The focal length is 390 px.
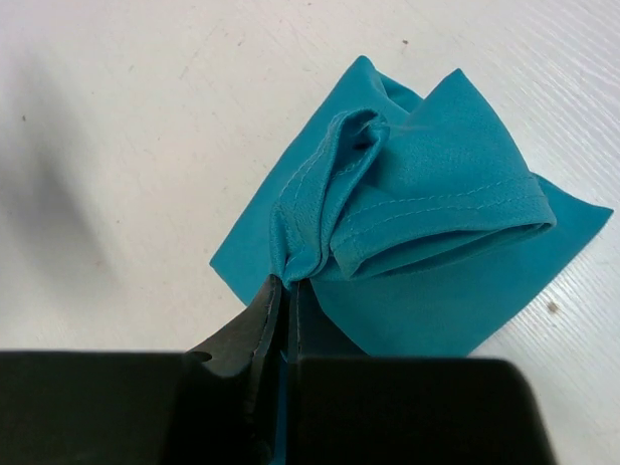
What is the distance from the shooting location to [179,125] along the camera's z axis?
0.354 m

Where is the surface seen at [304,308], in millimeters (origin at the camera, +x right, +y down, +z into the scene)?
(-1, 21, 106)

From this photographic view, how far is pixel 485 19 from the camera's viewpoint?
10.65 inches

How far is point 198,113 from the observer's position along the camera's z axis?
1.141 feet

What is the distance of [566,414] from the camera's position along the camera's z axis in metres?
0.233

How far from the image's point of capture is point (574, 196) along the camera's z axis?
0.242 metres

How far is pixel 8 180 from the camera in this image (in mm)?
430

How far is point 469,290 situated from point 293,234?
154 mm

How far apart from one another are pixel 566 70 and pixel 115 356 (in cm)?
30.4

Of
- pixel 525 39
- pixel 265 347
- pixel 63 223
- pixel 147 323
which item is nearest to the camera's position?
pixel 265 347

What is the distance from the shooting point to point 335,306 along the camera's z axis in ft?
0.837

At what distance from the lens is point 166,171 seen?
1.164 ft

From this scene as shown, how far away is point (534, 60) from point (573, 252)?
12.7cm

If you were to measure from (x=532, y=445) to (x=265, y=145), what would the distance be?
0.309 m

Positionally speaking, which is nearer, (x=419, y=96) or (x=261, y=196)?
(x=419, y=96)

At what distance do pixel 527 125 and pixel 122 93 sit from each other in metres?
0.354

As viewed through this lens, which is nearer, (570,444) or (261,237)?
(570,444)

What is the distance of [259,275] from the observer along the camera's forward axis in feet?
0.999

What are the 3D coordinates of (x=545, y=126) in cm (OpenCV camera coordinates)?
(15.0, -6.8, 25.2)

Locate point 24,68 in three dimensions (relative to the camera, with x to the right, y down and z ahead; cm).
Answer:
(-31.9, -18.3, 43.6)

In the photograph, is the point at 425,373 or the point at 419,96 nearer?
the point at 425,373

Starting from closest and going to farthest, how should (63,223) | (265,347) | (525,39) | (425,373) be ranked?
(425,373)
(265,347)
(525,39)
(63,223)

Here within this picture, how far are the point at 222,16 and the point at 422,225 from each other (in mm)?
310
